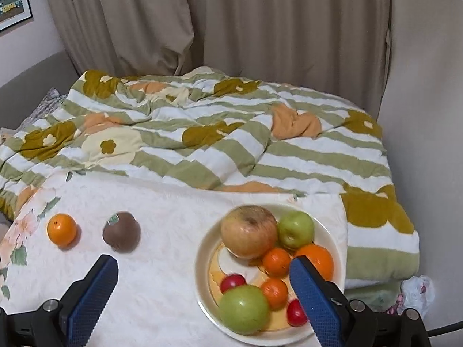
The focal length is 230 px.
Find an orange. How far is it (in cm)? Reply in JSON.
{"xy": [315, 253], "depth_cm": 24.1}
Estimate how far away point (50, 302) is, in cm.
6.7
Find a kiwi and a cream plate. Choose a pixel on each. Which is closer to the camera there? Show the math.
Kiwi: at (121, 233), depth: about 31.3 cm
Cream plate: at (287, 336), depth: about 20.3 cm
Compare the depths: 20.3 < 31.3
Answer: cream plate
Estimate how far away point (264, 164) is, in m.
0.701
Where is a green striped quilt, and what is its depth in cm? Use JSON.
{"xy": [204, 128], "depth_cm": 78.0}
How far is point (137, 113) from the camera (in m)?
0.951
